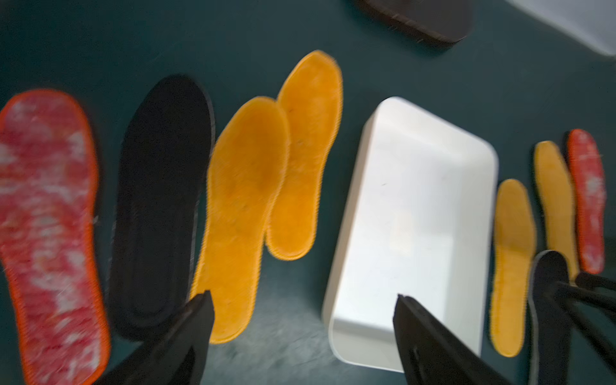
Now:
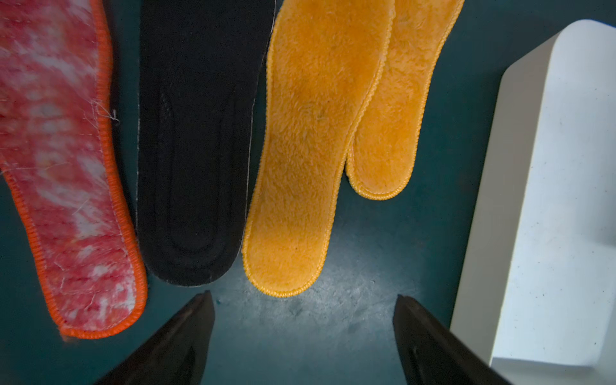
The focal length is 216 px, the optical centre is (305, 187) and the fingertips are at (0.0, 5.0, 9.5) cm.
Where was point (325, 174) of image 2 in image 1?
[250, 246]
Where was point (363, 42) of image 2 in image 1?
[271, 159]
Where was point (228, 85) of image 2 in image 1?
[180, 192]
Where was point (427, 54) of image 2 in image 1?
[317, 161]
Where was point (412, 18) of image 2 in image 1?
[304, 141]
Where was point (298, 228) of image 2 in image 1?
[230, 288]
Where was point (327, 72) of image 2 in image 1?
[248, 179]
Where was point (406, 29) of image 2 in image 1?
[301, 147]
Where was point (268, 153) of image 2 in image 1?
[208, 236]
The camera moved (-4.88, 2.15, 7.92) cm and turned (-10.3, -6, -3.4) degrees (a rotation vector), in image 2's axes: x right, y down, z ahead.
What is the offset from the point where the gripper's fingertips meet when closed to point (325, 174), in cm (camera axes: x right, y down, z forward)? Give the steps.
In image 1: (250, 246)
Lens distortion: small
Corrected for the turn = (250, 246) rotated by (10.3, 6, 3.4) degrees = (273, 203)
Parallax in x = 273 - 325 = -52 px
Pixels from centre = 273 - 305 = -32 px
Depth = (focal length × move right - pixels from centre × move ahead) / parallax = (216 × (-4.88) - (-32) × 7.92) / (-52) = (-1054.08 - (-253.44)) / (-52) = -800.64 / (-52) = 15.4 cm
Right of the camera = (x - centre x) × depth / focal length = (325 - 305) × 15.4 / 216 = 1.4 cm
Down from the camera = (y - centre y) × depth / focal length = (174 - 187) × 15.4 / 216 = -0.9 cm
Offset = (right, down, depth) - fingertips = (1.4, -0.9, 15.4) - (0.0, 5.0, 9.5) = (1.4, -5.9, 5.9) cm
Is that point where the fingertips would close? no
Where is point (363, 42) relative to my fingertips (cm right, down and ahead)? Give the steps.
In image 1: (271, 159)
Lens distortion: small
Corrected for the turn = (271, 159) rotated by (10.3, 6, 3.4) degrees = (296, 117)
Parallax in y = 117 - 42 = 75 px
Pixels from centre = 117 - 187 = -70 px
Depth = (focal length × move down - pixels from centre × move ahead) / parallax = (216 × 2.15 - (-70) × 7.92) / 75 = (464.4 - (-554.4)) / 75 = 1018.8 / 75 = 13.6 cm
Right of the camera ≈ 3.6 cm
Down from the camera ≈ -8.6 cm
Offset = (right, down, depth) - fingertips = (3.6, -8.6, 13.6) - (0.0, 5.0, 9.5) = (3.6, -13.6, 4.1) cm
Is that point where the fingertips would close? no
